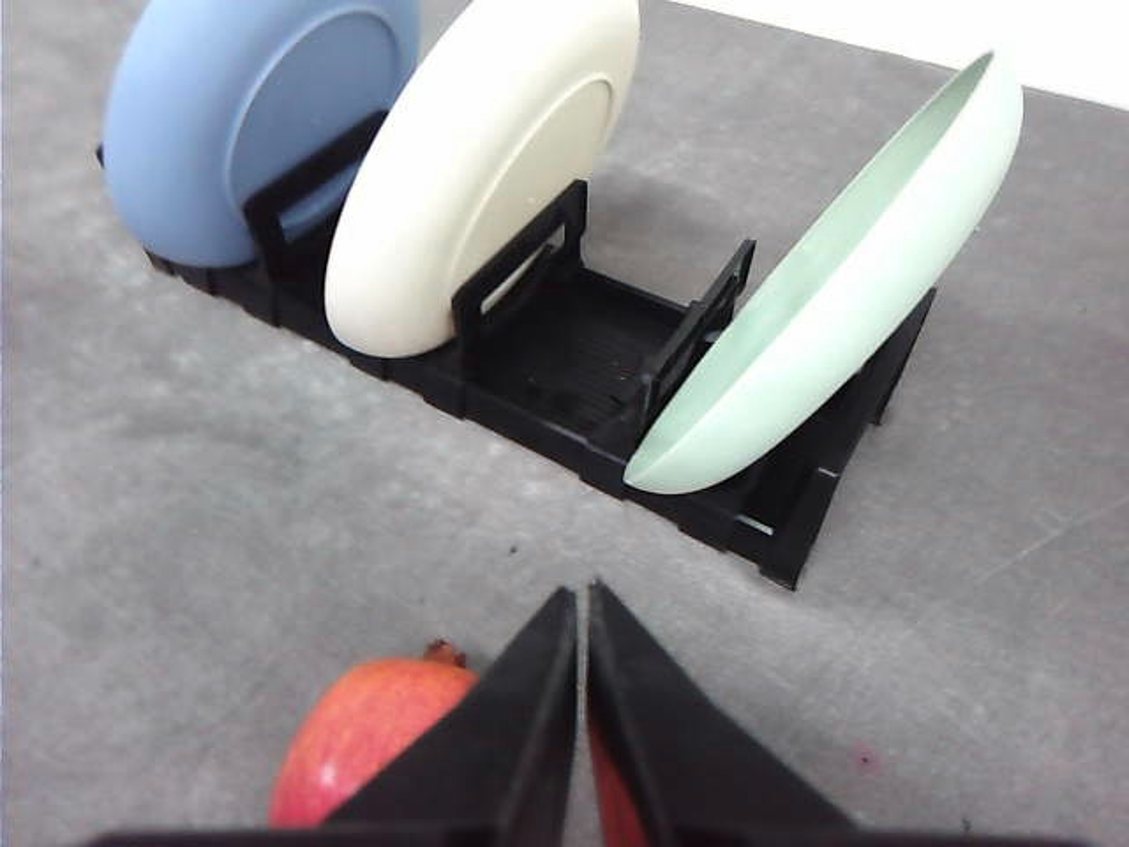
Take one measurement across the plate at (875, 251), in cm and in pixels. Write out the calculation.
Physical span ≈ 16.4 cm
Edges: (668, 492), (1018, 86)
Span in pixels = √((1018 − 668)² + (492 − 86)²) = 536 px
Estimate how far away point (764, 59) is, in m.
0.626
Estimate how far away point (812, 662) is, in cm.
31.5
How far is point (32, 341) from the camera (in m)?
0.428
